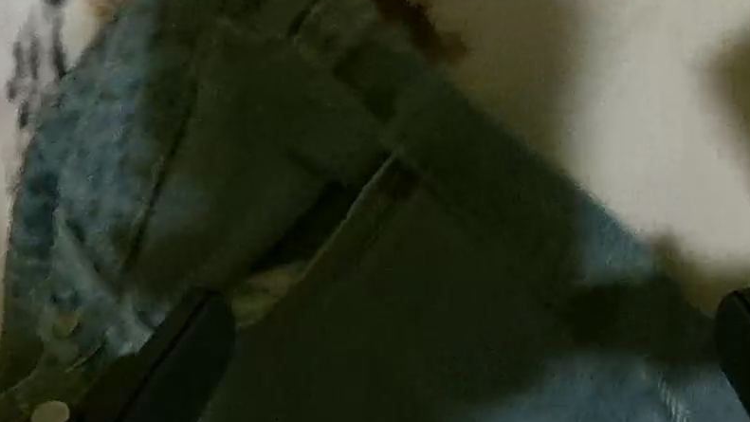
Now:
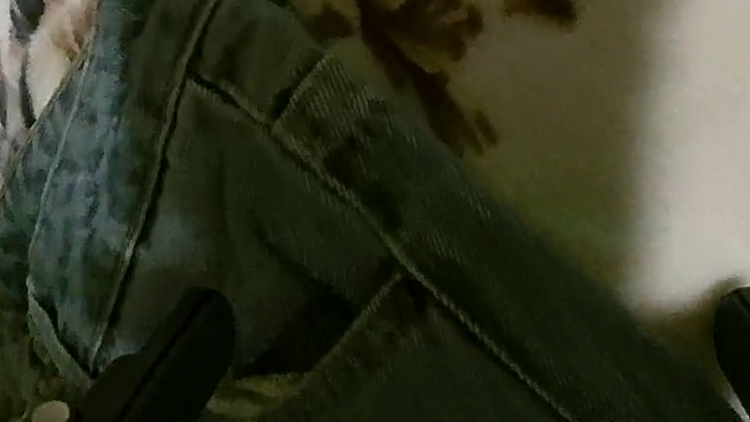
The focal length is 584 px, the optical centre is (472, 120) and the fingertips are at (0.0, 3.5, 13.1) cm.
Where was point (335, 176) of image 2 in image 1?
[341, 80]
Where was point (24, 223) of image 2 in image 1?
[54, 163]
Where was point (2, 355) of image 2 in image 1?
[17, 307]
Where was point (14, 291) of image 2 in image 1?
[38, 236]
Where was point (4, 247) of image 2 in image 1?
[32, 190]
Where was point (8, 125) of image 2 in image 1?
[39, 80]
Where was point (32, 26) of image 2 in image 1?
out of view
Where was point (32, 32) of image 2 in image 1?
out of view
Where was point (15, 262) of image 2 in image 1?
[42, 203]
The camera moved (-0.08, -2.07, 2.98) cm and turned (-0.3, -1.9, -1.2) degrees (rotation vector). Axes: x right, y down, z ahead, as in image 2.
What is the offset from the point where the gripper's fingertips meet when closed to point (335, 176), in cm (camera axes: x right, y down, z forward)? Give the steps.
Match in image 1: (341, 80)
Lens distortion: small
Corrected for the turn = (341, 80) rotated by (0.3, 1.9, 1.2) degrees = (362, 75)
Shift in y = 75 - 176 = -101 px
Pixels from centre = 75 - 120 = -45 px
Depth = (focal length * move down - pixels from centre * move ahead) / shift = (584 * (-2.07) - (-45) * 2.98) / (-101) = (-1208.88 - (-134.1)) / (-101) = -1074.78 / (-101) = 10.6 cm
Right of the camera = (x - centre x) * depth / focal length = (335 - 472) * 10.6 / 584 = -2.5 cm
Down from the camera = (y - centre y) * depth / focal length = (176 - 120) * 10.6 / 584 = 1.0 cm
Offset = (right, down, depth) - fingertips = (-2.5, 1.0, 10.6) - (0.0, 3.5, 13.1) = (-2.5, -2.5, -2.5) cm
Between the fingers? no
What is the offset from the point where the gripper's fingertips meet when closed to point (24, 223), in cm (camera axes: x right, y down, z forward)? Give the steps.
Match in image 1: (54, 163)
Lens distortion: too large to triangulate
Depth by eye ≈ 13.8 cm
Right of the camera ≈ -13.8 cm
Down from the camera ≈ 3.2 cm
Offset = (right, down, depth) - fingertips = (-13.8, 3.2, 13.8) - (0.0, 3.5, 13.1) = (-13.8, -0.3, 0.7) cm
Between the fingers? no
